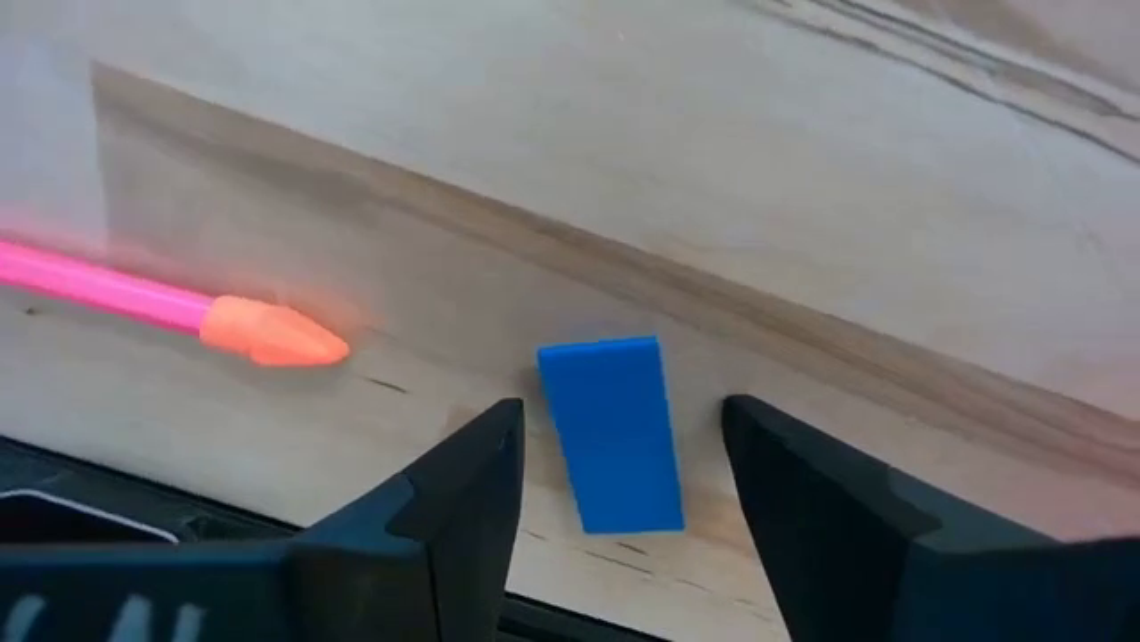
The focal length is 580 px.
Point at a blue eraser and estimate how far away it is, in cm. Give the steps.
Position in the image: (610, 434)
Edge pixels: (561, 446), (672, 429)
Apparent size = √((672 − 561)² + (446 − 429)²) = 112 px
Physical size ≈ 1.9 cm
Distance from the camera = focal length × physical size ÷ apparent size = 580 × 1.9 ÷ 112 = 9.8 cm
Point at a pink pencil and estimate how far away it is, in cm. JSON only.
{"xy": [170, 316], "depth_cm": 9.2}
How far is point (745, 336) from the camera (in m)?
0.091
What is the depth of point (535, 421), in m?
0.101
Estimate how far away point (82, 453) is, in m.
0.113
